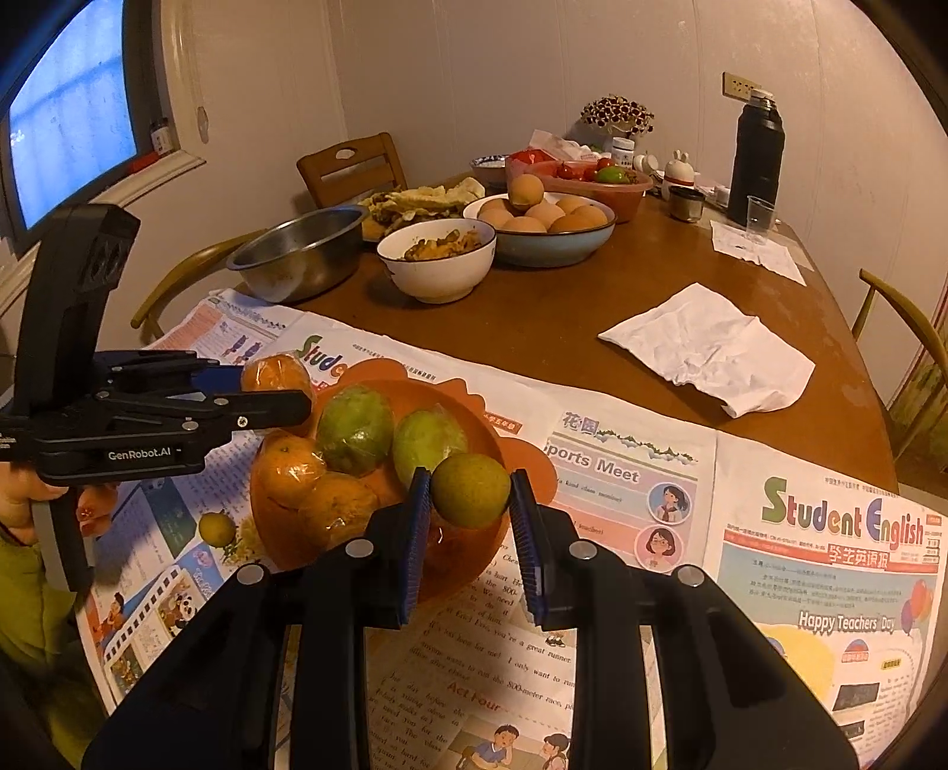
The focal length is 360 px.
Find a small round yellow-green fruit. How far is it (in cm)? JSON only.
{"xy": [470, 491], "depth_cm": 10.6}
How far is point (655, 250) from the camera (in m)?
0.405
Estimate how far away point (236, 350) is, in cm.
32.8
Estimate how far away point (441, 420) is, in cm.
17.8
